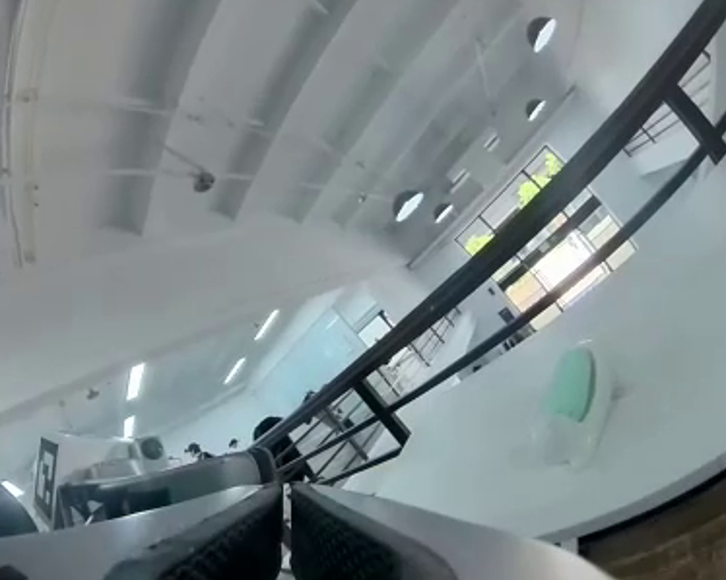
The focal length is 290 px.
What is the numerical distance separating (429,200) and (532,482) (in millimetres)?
8449

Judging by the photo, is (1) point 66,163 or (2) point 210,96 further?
(2) point 210,96

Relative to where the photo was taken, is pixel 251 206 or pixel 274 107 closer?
pixel 274 107

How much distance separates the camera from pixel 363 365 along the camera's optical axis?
1285 mm

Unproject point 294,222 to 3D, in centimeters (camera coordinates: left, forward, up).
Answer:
(135.9, 592.0, 141.6)

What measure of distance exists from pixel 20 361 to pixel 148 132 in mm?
2598

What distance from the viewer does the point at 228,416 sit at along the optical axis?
6359 mm

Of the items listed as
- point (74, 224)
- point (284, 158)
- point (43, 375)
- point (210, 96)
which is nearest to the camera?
point (43, 375)

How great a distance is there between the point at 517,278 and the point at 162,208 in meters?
8.515

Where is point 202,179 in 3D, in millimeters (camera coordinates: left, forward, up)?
(1429, 2458, 1096)

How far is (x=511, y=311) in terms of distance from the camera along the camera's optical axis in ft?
26.983

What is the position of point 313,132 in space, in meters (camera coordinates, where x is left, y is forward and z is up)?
(0.709, 4.646, 2.597)

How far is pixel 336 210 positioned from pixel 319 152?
6.613ft

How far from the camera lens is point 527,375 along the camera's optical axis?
697 mm

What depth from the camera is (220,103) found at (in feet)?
9.911

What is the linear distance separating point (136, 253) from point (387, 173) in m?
5.525

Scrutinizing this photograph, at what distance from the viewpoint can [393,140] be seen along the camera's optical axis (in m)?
6.237

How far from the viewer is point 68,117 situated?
1.608 meters

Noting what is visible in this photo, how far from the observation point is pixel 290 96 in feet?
11.953

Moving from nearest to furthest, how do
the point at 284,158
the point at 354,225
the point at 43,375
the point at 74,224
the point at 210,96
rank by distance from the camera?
the point at 43,375 → the point at 74,224 → the point at 210,96 → the point at 284,158 → the point at 354,225

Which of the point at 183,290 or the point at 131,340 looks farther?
the point at 183,290

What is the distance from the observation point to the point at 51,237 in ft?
6.624

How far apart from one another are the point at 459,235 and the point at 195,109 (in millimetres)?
7579
